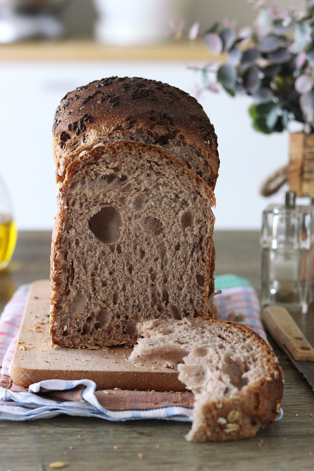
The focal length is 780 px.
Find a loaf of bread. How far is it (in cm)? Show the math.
Pixel: (131, 211)
Endpoints: (118, 343), (142, 79)
Apparent size = sqrt((142 - 118)^2 + (343 - 79)^2) = 265 px
Real size ≈ 18.3 cm
Distance = focal length * real size / apparent size = 780 * 18.3 / 265 = 53.9 cm
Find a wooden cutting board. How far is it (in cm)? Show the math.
Pixel: (78, 359)
Endpoints: (19, 335), (186, 390)
Apparent size = sqrt((186 - 19)^2 + (390 - 335)^2) = 176 px
Real size ≈ 11.6 cm
Distance = focal length * real size / apparent size = 780 * 11.6 / 176 = 51.4 cm
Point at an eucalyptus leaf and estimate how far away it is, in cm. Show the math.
Pixel: (263, 23)
Endpoints: (262, 37), (264, 9)
Apparent size = sqrt((264 - 262)^2 + (37 - 9)^2) = 28 px
Real size ≈ 2.4 cm
Distance = focal length * real size / apparent size = 780 * 2.4 / 28 = 66.9 cm
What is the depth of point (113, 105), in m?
0.55
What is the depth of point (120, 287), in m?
0.55
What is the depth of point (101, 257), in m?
0.54
